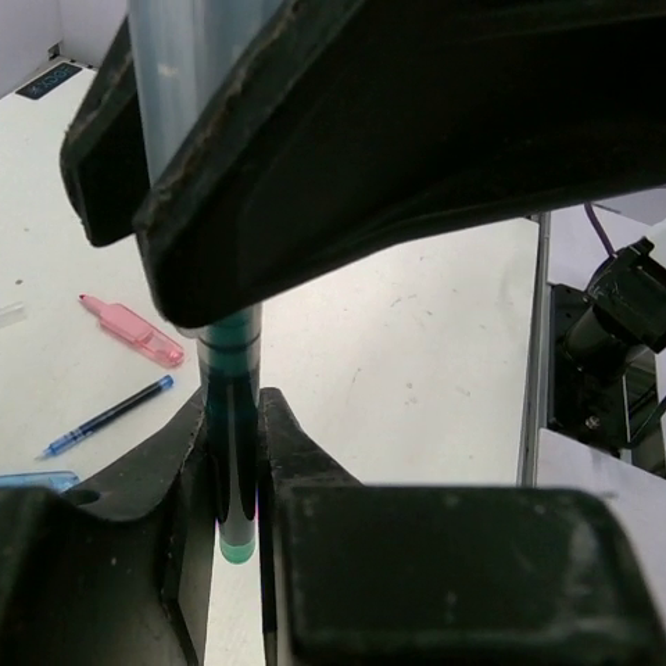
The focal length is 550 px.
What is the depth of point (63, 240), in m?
0.553
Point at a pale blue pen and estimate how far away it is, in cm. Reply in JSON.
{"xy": [68, 440], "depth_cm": 41.8}
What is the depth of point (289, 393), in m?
0.478
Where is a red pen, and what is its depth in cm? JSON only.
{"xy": [146, 339], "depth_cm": 48.2}
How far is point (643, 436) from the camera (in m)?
0.505
